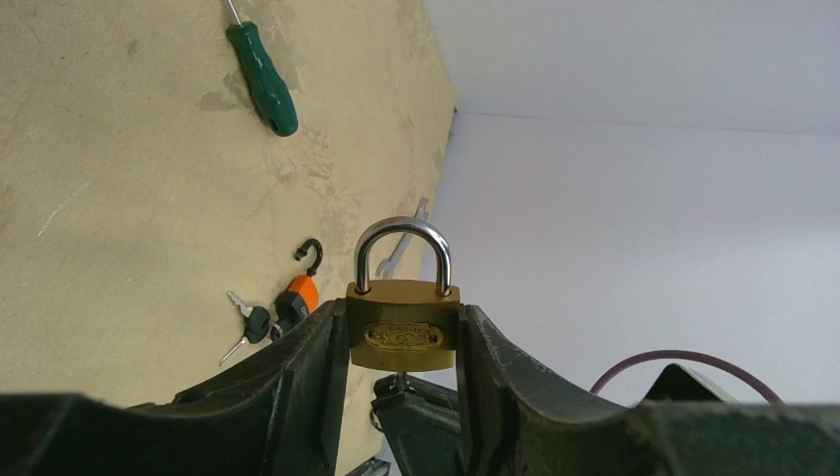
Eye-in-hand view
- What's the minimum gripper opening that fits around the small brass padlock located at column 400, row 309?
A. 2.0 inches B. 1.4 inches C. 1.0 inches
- B
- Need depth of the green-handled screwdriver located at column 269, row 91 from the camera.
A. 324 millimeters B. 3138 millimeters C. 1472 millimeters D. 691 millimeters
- A
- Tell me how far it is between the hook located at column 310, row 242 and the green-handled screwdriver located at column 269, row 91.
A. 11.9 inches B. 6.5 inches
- B
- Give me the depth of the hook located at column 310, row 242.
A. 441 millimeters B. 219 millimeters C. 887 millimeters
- A
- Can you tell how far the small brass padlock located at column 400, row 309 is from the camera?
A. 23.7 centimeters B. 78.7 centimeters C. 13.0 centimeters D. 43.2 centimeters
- C
